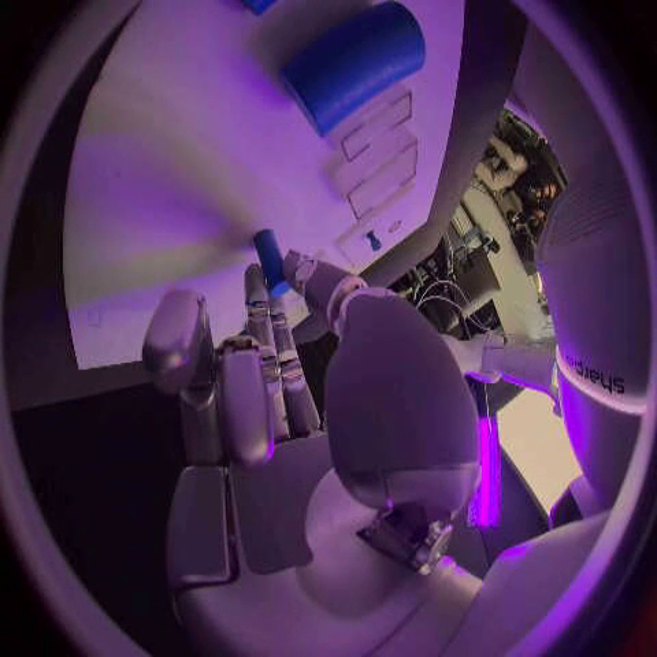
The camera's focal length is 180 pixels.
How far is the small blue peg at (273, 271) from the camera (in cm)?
11.6
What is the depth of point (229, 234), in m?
0.117
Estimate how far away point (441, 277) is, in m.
0.710
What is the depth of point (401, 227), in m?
0.273
